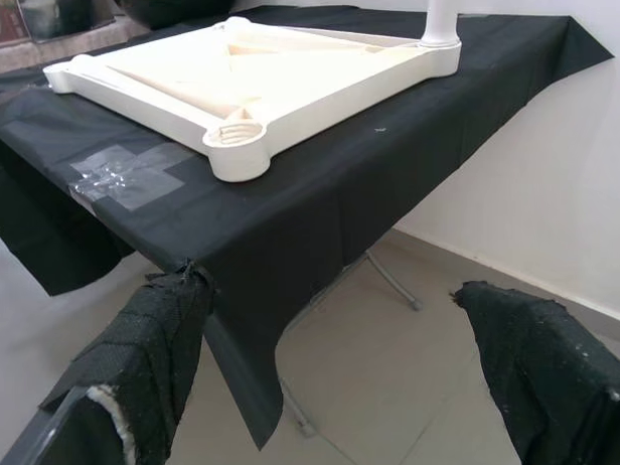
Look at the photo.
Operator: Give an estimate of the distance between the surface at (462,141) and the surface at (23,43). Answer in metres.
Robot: 1.254
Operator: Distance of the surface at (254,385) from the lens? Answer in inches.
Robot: 11.6
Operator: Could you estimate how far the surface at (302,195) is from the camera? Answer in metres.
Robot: 0.335
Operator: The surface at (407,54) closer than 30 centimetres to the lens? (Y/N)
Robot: N.
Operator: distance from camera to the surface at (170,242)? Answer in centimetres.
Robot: 30.3
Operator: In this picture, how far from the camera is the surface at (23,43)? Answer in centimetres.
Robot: 114.7
